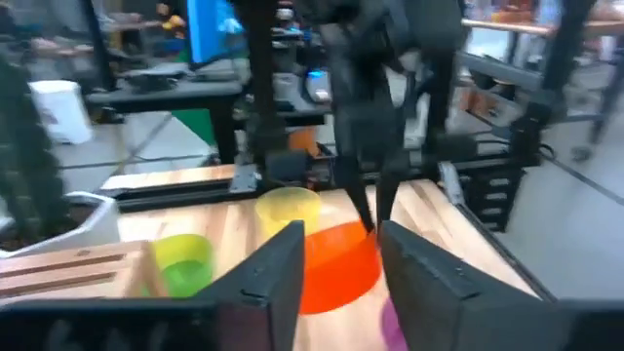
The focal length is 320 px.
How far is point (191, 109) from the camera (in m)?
1.00
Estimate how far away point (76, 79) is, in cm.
349.5
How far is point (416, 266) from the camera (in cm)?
7.5
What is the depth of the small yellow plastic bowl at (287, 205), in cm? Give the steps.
Physical size ≈ 11.9 cm
Opposite edges: (257, 215), (320, 208)
Size in pixels = √((320 − 257)² + (215 − 208)²) = 63 px
Distance = focal length × physical size / size in pixels = 320 × 11.9 / 63 = 60.4 cm
